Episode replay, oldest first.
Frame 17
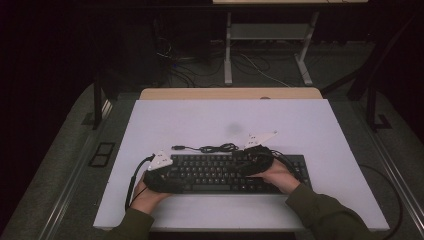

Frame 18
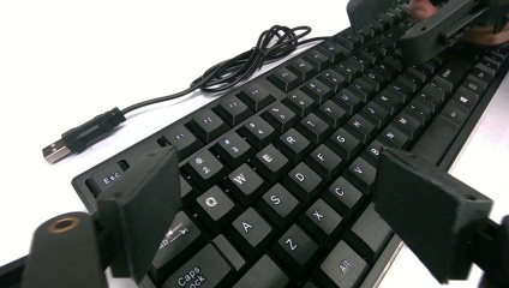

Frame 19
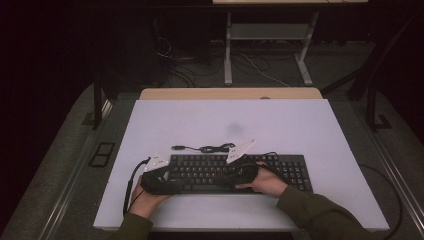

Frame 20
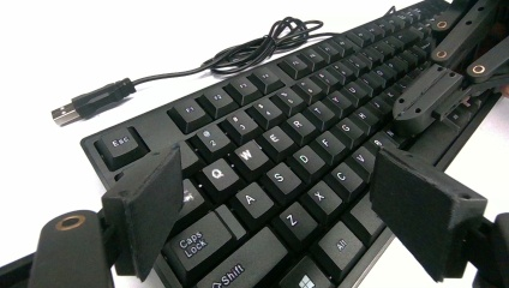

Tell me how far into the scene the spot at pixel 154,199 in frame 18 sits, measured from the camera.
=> 7.4 cm
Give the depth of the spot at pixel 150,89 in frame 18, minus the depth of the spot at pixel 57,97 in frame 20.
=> 3.2 cm
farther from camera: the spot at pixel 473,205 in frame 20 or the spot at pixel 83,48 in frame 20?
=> the spot at pixel 83,48 in frame 20
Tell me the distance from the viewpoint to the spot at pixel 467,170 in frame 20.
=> 17.8 cm
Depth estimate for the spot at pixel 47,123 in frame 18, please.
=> 16.3 cm
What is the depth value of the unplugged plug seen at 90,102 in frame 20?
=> 14.8 cm
